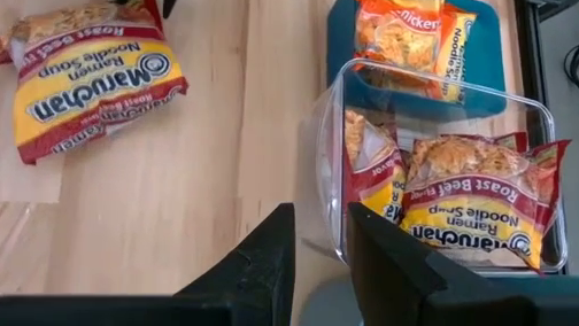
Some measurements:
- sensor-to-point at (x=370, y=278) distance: 9 centimeters
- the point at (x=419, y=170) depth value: 33 centimeters
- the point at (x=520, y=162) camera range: 30 centimeters
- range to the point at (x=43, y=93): 26 centimeters
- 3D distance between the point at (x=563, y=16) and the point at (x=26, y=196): 242 centimeters
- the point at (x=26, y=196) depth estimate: 27 centimeters
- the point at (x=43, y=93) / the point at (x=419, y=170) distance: 30 centimeters
